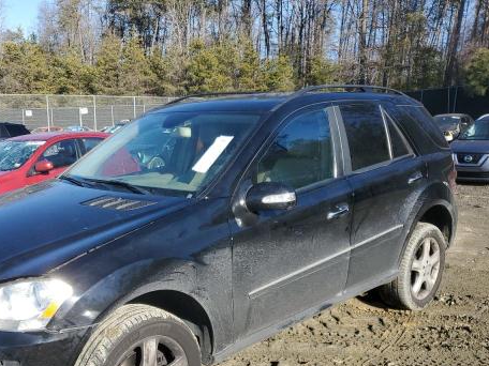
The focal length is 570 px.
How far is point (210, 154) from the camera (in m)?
3.48
